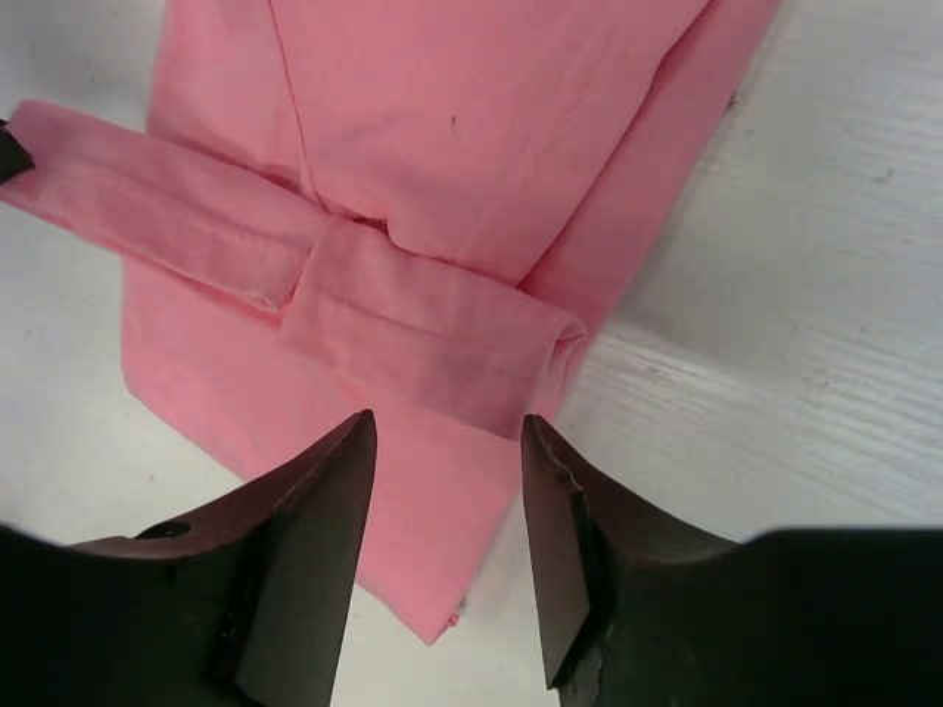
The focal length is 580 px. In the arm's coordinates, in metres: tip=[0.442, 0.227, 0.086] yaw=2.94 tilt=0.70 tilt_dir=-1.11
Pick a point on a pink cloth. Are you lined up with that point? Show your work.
Pink cloth: pixel (388, 206)
Spot straight below the gripper: (490, 392)
Offset right in the image ≈ -0.050 m
Offset up in the image ≈ 0.049 m
Image right, in the arm's axes = (cos(yaw), sin(yaw)) = (cos(2.94), sin(2.94)) = (-0.980, 0.200)
Image up, in the arm's axes = (-sin(yaw), cos(yaw)) = (-0.200, -0.980)
Move = offset right × image right + offset up × image up = -0.050 × (-0.980, 0.200) + 0.049 × (-0.200, -0.980) = (0.039, -0.058) m
Target = tip + move = (0.442, 0.227) + (0.039, -0.058) = (0.481, 0.169) m
Length of the move = √(0.039² + (-0.058)²) = 0.070 m
Lined up (within 0.02 m)? 0.070 ≥ 0.02, so no
